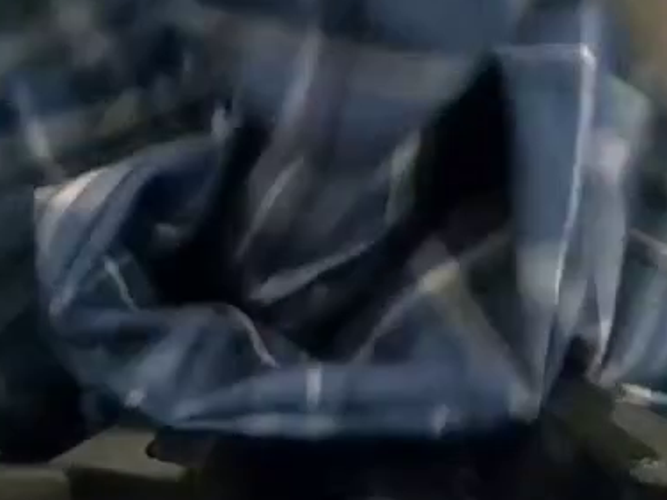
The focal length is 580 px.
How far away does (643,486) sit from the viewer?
5.6 cm

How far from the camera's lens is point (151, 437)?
2.51 inches

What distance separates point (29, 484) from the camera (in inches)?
1.33

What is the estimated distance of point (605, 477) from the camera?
6.1 centimetres

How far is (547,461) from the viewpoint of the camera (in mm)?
73

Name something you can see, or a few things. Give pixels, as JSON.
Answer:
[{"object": "blue-white plaid shirt", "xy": [336, 284]}]

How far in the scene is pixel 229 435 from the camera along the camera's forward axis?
0.069 meters

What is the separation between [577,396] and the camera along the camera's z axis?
3.00 inches
